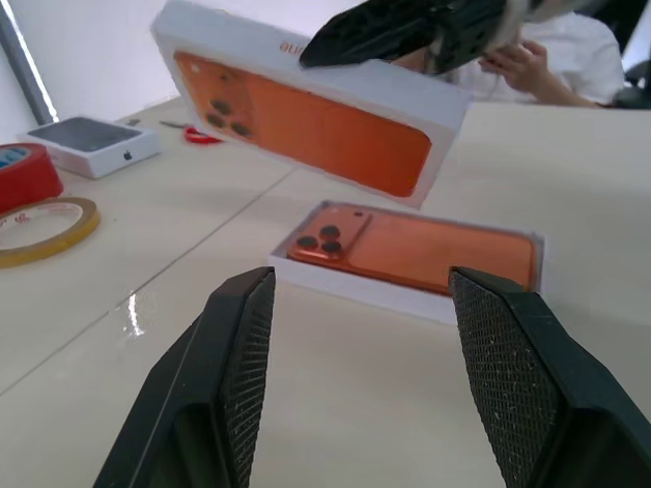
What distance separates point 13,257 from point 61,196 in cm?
12.8

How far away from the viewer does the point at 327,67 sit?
214 mm

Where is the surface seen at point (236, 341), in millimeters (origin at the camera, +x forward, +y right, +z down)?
(68, -15, 16)

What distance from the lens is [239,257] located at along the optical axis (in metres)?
0.314

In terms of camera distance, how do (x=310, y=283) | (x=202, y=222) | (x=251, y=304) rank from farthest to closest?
(x=202, y=222)
(x=310, y=283)
(x=251, y=304)

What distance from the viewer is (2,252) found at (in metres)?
0.329

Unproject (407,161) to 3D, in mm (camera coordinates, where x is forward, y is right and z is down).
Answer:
(239, 48, -49)

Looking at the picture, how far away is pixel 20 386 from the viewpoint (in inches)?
8.77

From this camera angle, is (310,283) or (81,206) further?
(81,206)

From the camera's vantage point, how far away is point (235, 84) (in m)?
0.241

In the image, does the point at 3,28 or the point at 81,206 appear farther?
the point at 3,28

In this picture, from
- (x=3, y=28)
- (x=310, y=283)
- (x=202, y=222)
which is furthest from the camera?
(x=3, y=28)

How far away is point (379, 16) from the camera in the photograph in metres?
0.208

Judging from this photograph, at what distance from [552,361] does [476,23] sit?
198 millimetres

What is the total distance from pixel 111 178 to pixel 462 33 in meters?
0.403

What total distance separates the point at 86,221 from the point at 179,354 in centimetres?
35.3

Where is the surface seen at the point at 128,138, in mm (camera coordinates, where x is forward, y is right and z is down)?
(488, -238, -128)

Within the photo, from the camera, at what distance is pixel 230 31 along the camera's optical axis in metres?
0.222

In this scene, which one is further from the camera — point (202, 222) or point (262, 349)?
point (202, 222)

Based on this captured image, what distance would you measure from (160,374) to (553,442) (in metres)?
0.062

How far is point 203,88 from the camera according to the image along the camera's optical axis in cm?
25.8

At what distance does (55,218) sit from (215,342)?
39.4 centimetres

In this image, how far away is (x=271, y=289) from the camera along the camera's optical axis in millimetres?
96
